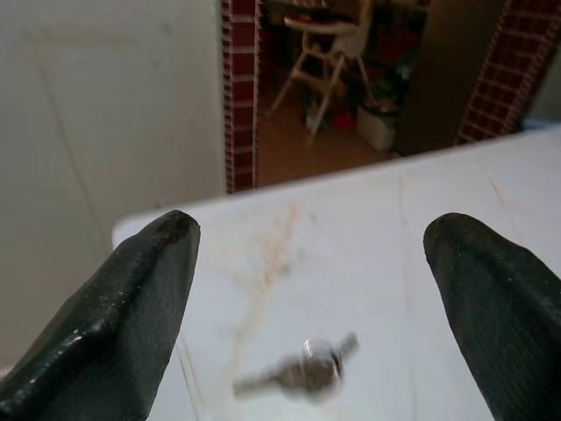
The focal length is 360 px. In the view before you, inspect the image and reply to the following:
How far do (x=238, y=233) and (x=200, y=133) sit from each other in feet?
1.555

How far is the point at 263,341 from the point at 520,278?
0.647 ft

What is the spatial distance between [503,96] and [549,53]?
149 millimetres

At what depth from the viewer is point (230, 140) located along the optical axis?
753mm

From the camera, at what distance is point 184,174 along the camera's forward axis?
31.05 inches

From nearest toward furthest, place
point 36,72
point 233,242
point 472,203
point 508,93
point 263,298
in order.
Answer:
point 263,298 → point 233,242 → point 472,203 → point 36,72 → point 508,93

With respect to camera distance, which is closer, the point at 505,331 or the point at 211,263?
the point at 505,331

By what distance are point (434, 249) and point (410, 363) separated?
167 millimetres

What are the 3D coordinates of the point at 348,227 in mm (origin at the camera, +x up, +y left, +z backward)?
(-20, -68, -348)

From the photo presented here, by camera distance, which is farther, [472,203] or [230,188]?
[230,188]

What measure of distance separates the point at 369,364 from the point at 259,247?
13.4cm

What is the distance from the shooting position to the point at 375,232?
0.345 meters

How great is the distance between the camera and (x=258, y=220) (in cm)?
34.9

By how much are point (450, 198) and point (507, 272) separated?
14.61 inches

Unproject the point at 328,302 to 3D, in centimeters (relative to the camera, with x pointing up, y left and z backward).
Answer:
(-7.3, -3.7, -27.1)

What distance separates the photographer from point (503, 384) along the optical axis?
0.070 meters

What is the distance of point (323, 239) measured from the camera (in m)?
0.332

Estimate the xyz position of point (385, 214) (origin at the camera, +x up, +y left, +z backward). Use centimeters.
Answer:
(-0.8, -11.0, -37.0)

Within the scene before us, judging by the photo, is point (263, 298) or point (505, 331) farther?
point (263, 298)

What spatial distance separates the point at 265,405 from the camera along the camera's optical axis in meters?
0.206

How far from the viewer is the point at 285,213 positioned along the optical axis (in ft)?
1.182

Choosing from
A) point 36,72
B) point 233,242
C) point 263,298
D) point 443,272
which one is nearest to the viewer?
point 443,272

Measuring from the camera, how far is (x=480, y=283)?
0.076 meters
